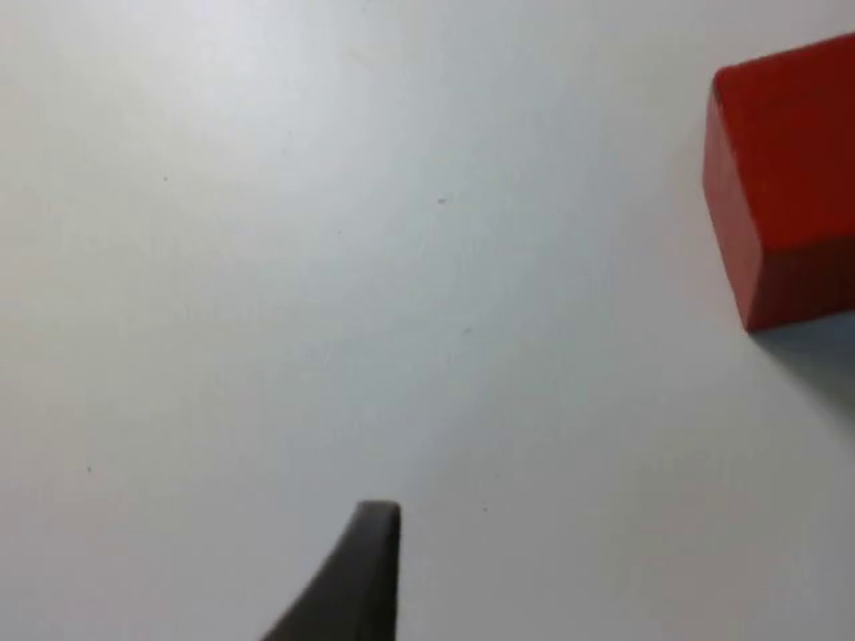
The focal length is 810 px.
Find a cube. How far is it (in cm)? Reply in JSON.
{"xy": [788, 187], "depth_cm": 17.8}
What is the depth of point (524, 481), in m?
0.22
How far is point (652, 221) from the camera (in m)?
0.24
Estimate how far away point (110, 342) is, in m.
0.27
